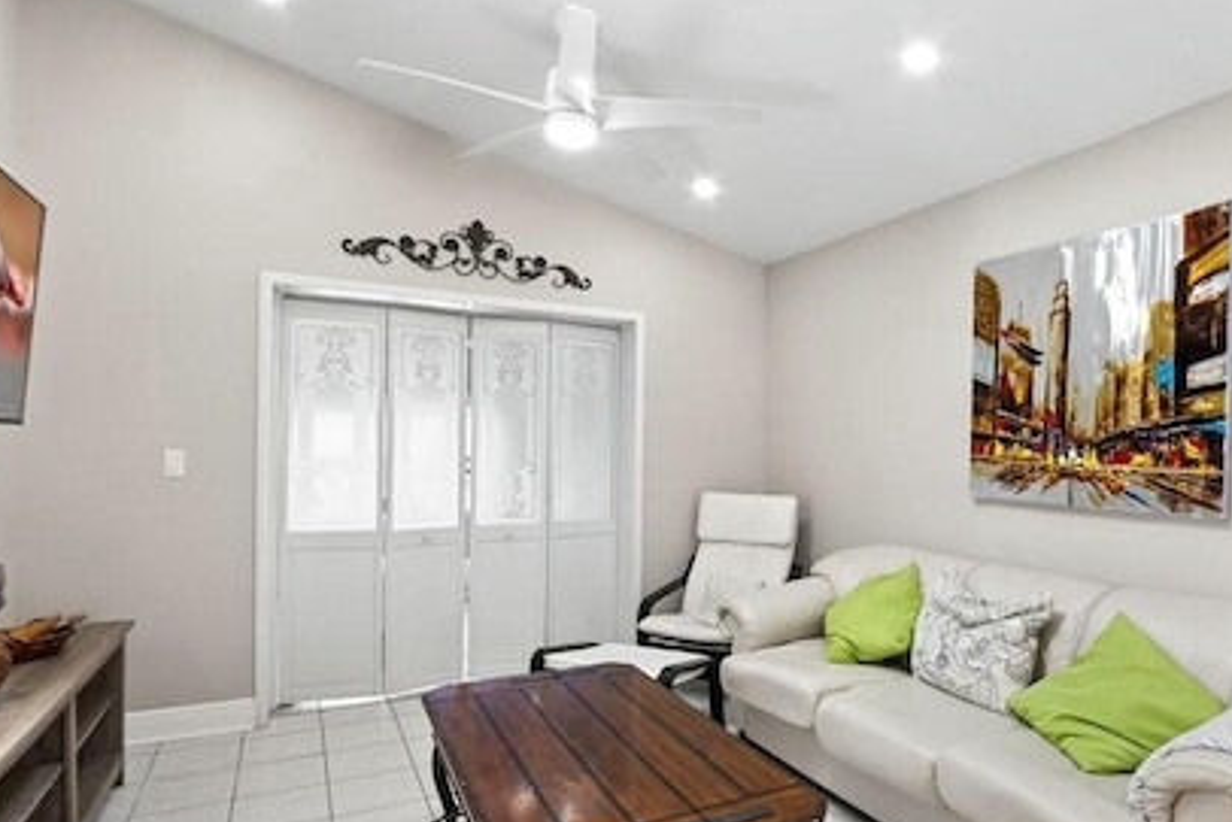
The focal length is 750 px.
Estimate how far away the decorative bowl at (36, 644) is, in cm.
239.2
